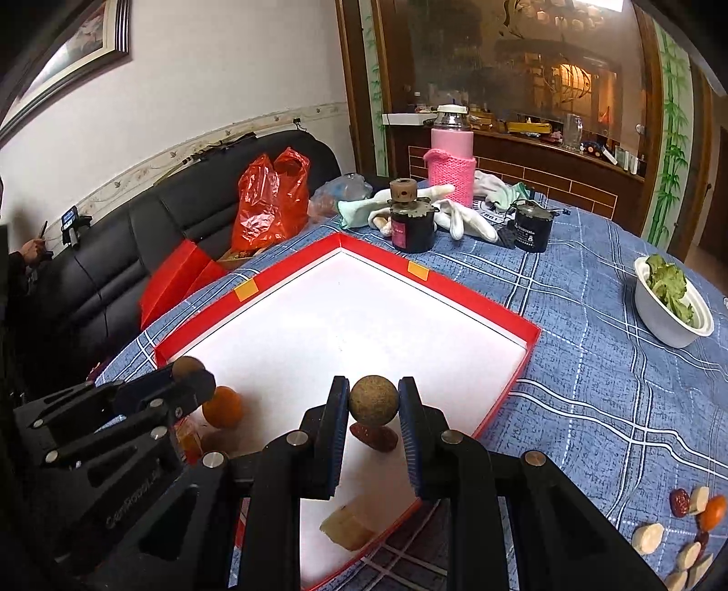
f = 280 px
Prompt: Say which is nearer to the lens: the brown ball near (373, 400) or the blue checked desk near (591, 387). Tell me briefly.
Response: I'd say the brown ball.

Prompt: Compute the depth of the point at (602, 239) in camera coordinates. Report lengths in centimeters. Tell me briefly.
Response: Depth: 34.8 centimeters.

Prompt: What is the distance between the camera and the point at (368, 353) in centimeters? Tell me briefly.
Response: The camera is 23.4 centimeters from the point at (368, 353).

Prompt: i need the depth for the red date near (375, 437)
Report lengths in centimeters. Tell me briefly.
Response: It's about 16.7 centimeters away.

Prompt: Which one's nearer, the point at (328, 351) or the pale yellow chunk near (347, 527)? Tell me briefly.
Response: I'd say the pale yellow chunk near (347, 527).

